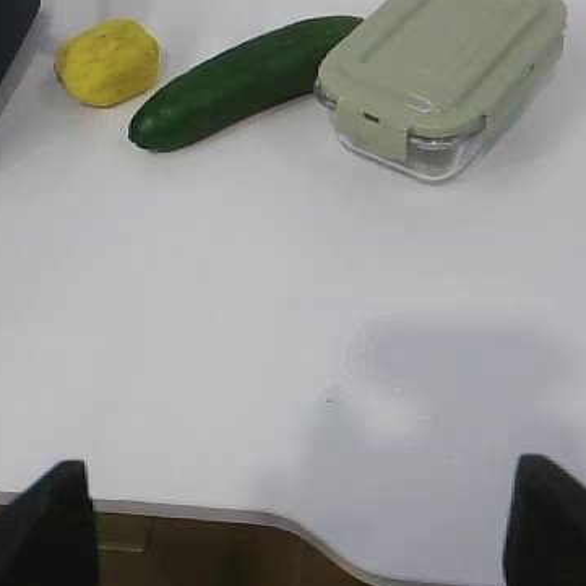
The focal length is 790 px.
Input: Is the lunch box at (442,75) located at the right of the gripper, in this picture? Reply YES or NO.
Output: YES
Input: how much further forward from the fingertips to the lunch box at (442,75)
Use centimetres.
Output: Looks like 35.3 cm.
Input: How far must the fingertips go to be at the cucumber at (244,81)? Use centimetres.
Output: 41.4 cm from the fingertips.
